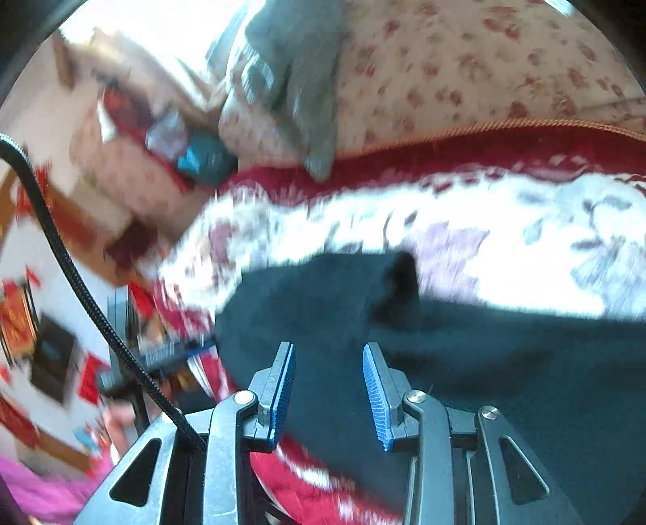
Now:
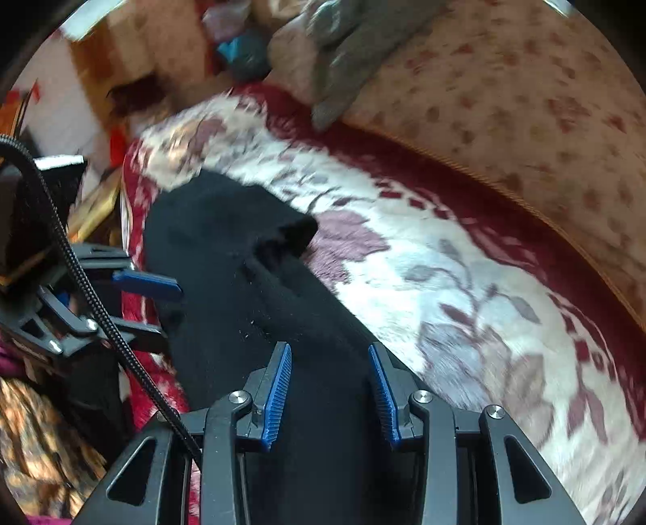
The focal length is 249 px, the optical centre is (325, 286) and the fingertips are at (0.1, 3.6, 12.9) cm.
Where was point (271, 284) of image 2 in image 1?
[417, 339]
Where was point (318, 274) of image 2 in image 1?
[452, 297]
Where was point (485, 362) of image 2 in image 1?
[632, 264]
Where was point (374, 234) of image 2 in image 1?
[465, 229]
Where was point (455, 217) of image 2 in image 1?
[507, 170]
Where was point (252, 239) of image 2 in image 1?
[359, 308]
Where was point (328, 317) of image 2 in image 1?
[506, 332]
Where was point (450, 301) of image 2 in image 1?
[574, 237]
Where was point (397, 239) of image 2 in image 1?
[487, 218]
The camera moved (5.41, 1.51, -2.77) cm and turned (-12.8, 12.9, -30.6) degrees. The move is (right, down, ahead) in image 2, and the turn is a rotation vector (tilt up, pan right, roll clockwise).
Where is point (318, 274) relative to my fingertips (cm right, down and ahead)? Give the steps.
In image 1: (452, 297)
Lens distortion: too large to triangulate
Depth by eye ~ 20.5 cm
Right of the camera = (x - centre x) * depth / focal length = (318 - 325) * 20.5 / 249 = -0.6 cm
Down from the camera = (y - centre y) * depth / focal length = (274 - 286) * 20.5 / 249 = -1.0 cm
Offset = (right, down, depth) - fingertips = (-0.6, -1.0, 20.5) - (0.1, 3.6, 12.9) = (-0.7, -4.6, 7.6) cm
Is that point where the fingertips would close? no
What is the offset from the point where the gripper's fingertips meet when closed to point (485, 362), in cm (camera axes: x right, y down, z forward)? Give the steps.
In image 1: (632, 264)
Lens distortion: too large to triangulate
Depth by eye ~ 13.2 cm
Right of the camera ~ 10.4 cm
Down from the camera ~ 5.0 cm
Offset = (right, down, depth) - fingertips = (10.4, 5.0, 13.2) - (0.1, 3.6, 12.9) = (10.3, 1.4, 0.3) cm
Is that point where the fingertips would close? no
